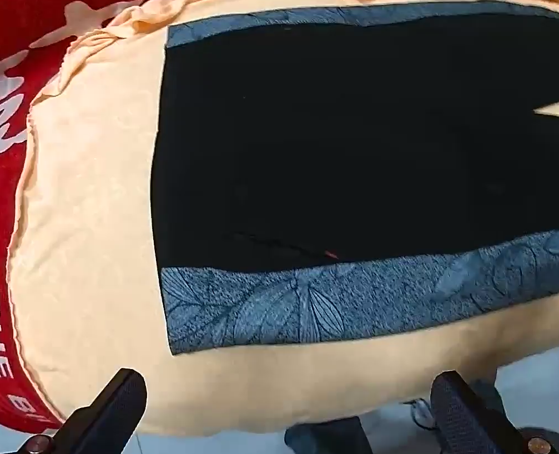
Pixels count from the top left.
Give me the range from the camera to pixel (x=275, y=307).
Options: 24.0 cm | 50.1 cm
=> 24.0 cm
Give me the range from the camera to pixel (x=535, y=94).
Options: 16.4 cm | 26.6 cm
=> 26.6 cm
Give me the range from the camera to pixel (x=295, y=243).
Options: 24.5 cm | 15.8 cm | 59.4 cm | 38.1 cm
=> 24.5 cm
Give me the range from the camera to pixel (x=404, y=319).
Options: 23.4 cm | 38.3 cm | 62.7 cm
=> 23.4 cm
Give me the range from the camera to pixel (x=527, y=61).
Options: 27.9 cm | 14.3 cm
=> 27.9 cm
